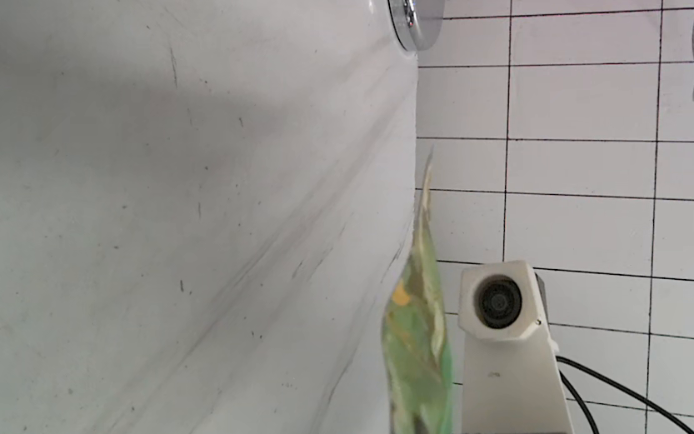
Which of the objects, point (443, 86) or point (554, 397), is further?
point (443, 86)

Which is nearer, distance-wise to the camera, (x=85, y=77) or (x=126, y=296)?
(x=85, y=77)

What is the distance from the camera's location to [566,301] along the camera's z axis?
24.31 inches

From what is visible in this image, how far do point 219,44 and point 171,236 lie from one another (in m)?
0.086

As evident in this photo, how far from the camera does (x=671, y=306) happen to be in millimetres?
574

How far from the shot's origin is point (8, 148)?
6.87 inches

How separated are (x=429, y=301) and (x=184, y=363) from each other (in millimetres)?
183

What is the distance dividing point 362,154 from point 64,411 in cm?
30.4

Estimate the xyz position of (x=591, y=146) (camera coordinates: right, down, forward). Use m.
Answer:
(0.277, -0.075, 0.596)

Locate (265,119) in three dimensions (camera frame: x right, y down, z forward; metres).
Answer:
(-0.042, -0.050, 0.311)

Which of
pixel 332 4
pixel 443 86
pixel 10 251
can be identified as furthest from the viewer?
pixel 443 86

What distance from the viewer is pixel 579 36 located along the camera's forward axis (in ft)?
1.949

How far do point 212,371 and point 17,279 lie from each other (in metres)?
0.115

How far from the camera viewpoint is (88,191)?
0.665 feet

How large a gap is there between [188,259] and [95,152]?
66 millimetres

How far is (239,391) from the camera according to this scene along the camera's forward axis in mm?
302

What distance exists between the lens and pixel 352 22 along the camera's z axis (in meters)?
0.421

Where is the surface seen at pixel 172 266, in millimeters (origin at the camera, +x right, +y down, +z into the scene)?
(-70, 19, 247)

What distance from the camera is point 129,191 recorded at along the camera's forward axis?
0.220 meters

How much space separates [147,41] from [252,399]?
181 mm

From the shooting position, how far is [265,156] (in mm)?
313

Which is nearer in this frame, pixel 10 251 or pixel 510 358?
pixel 10 251

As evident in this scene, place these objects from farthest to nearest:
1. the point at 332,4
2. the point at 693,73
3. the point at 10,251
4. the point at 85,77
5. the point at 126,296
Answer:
the point at 693,73 > the point at 332,4 > the point at 126,296 > the point at 85,77 > the point at 10,251
